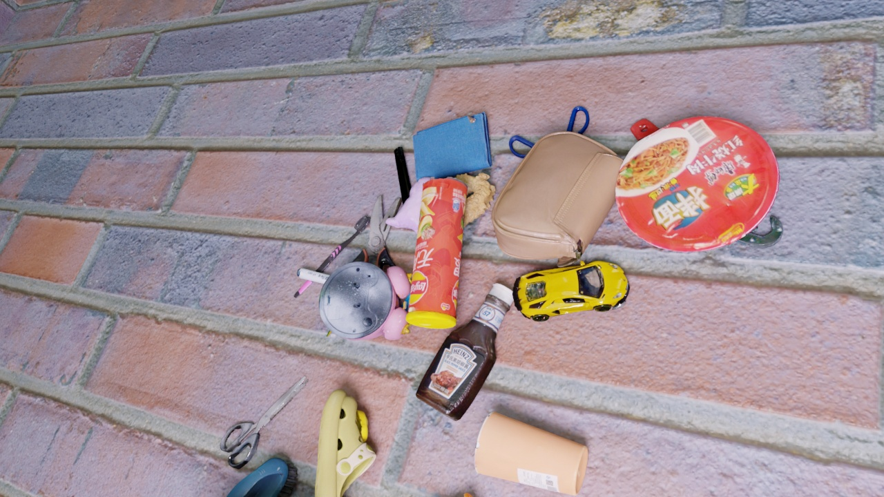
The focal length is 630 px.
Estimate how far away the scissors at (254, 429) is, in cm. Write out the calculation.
Opposite edges: (302, 377), (235, 469)
Actual size across the view: about 17.8 cm
Size in pixels = sqrt((302 - 235)^2 + (469 - 377)^2) = 114 px
Depth = focal length * actual size / size in pixels = 630 * 17.8 / 114 = 98.4 cm
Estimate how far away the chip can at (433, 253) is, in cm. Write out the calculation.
Opposite edges: (443, 178), (430, 328)
Actual size across the view: about 21.9 cm
Size in pixels = sqrt((443 - 430)^2 + (328 - 178)^2) = 151 px
Depth = focal length * actual size / size in pixels = 630 * 21.9 / 151 = 91.4 cm
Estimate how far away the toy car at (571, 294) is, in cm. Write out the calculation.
Opposite edges: (513, 301), (628, 282)
Actual size across the view: about 15.9 cm
Size in pixels = sqrt((628 - 513)^2 + (301 - 282)^2) = 117 px
Depth = focal length * actual size / size in pixels = 630 * 15.9 / 117 = 85.6 cm
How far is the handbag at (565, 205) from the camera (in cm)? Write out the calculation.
Opposite edges: (594, 140), (519, 258)
Actual size across the view: about 19.7 cm
Size in pixels = sqrt((594 - 519)^2 + (258 - 140)^2) = 140 px
Depth = focal length * actual size / size in pixels = 630 * 19.7 / 140 = 88.7 cm
